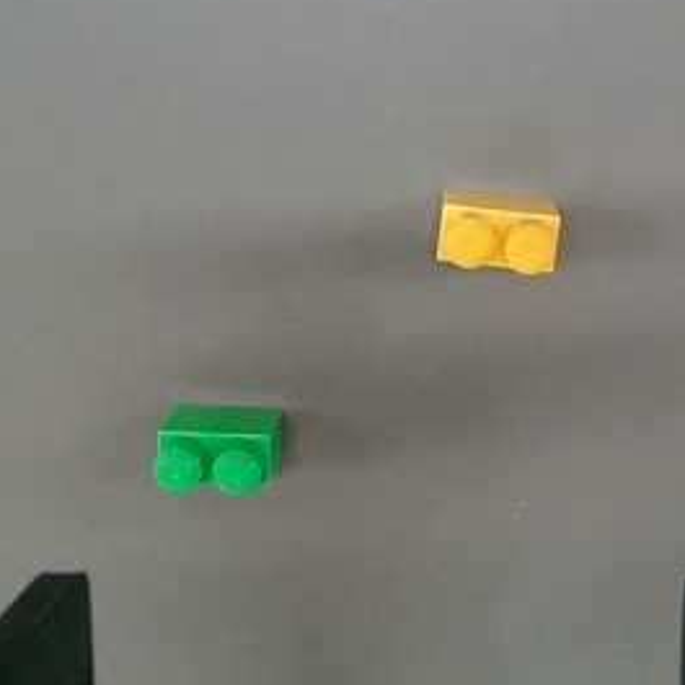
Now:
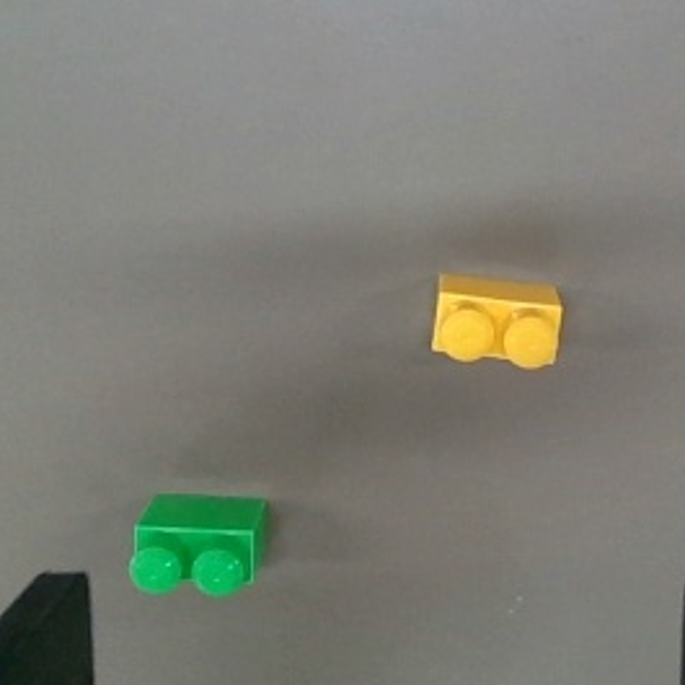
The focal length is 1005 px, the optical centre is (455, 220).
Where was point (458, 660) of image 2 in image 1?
[466, 562]
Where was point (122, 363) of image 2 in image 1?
[143, 278]
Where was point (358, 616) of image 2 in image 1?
[370, 520]
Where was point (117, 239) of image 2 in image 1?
[137, 158]
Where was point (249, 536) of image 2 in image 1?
[266, 440]
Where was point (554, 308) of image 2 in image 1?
[553, 219]
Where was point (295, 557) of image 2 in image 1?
[310, 463]
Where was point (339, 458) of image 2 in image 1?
[350, 369]
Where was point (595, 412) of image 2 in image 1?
[594, 322]
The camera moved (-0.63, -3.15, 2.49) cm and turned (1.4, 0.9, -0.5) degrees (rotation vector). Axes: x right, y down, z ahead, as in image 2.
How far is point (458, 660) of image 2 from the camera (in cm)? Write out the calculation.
Match in image 1: (466, 562)
Lens distortion: small
With the camera's turn undone = (466, 562) rotated by (-1.4, -0.9, 0.5) degrees = (447, 590)
Parallax in y = 590 - 660 = -70 px
Pixels from centre = 590 - 220 = 370 px
Depth = (focal length * move down - pixels from centre * move ahead) / parallax = (1005 * (-3.15) - 370 * 2.49) / (-70) = (-3165.75 - 921.3) / (-70) = -4087.05 / (-70) = 58.4 cm
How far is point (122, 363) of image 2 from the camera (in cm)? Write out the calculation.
Match in image 1: (143, 278)
Lens distortion: small
With the camera's turn undone = (143, 278) rotated by (-1.4, -0.9, 0.5) degrees = (124, 300)
Parallax in y = 300 - 363 = -63 px
Pixels from centre = 300 - 220 = 80 px
Depth = (focal length * move down - pixels from centre * move ahead) / parallax = (1005 * (-3.15) - 80 * 2.49) / (-63) = (-3165.75 - 199.2) / (-63) = -3364.95 / (-63) = 53.4 cm
